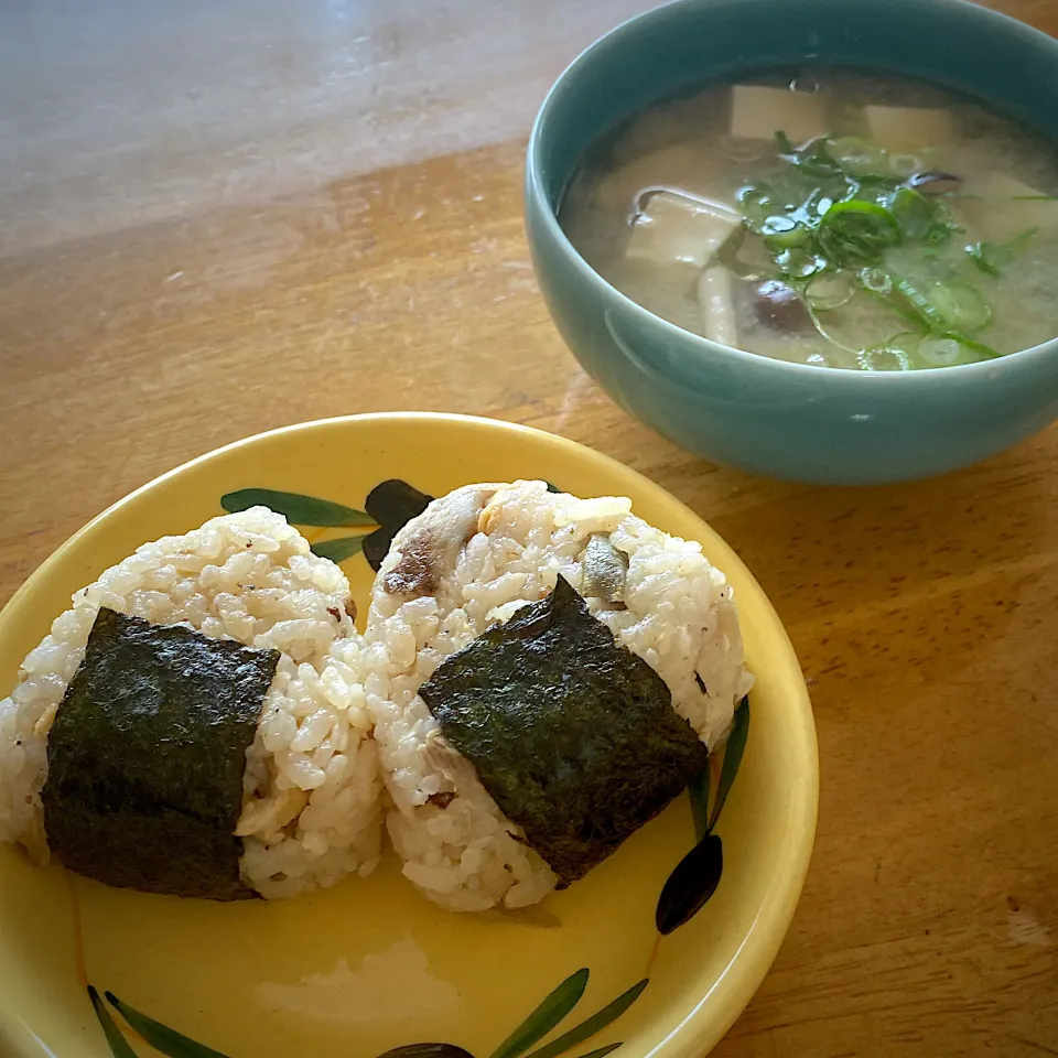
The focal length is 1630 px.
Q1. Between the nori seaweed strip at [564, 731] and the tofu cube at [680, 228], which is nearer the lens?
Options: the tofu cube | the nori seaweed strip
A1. the nori seaweed strip

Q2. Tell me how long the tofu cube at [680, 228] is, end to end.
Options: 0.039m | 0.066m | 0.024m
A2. 0.024m

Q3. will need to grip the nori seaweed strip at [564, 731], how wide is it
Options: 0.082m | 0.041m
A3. 0.041m

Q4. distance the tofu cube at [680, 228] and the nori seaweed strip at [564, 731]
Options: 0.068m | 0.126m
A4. 0.126m

